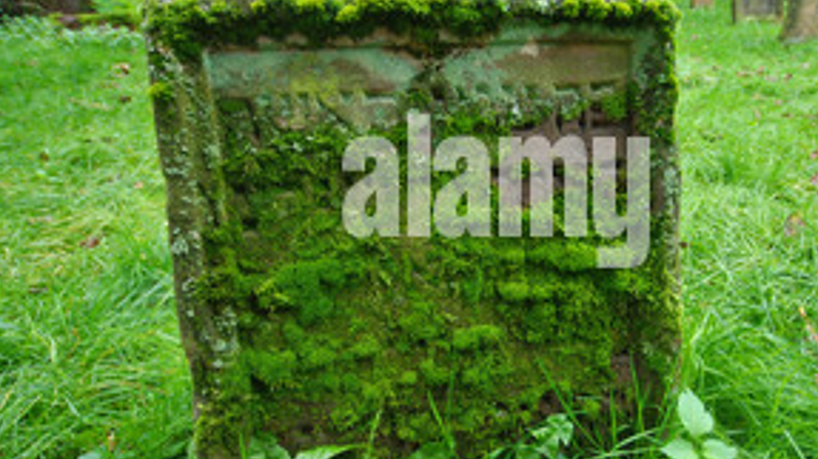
The camera sees the stone grave marker located at (417, 218) at a depth of 80.2 centimeters.
The camera is separated from the point at (232, 346) by 77.9 centimeters.
From the lens, the point at (483, 95) is about 78.2 centimeters away.
The distance separating the point at (483, 95) and the stone grave marker located at (417, 218) is roughly 16.6 centimeters.
A straight line from the point at (332, 352) to the point at (343, 189) would be 20.0 centimeters long.
From the look of it, the point at (332, 352) is 80.9 centimeters from the camera.
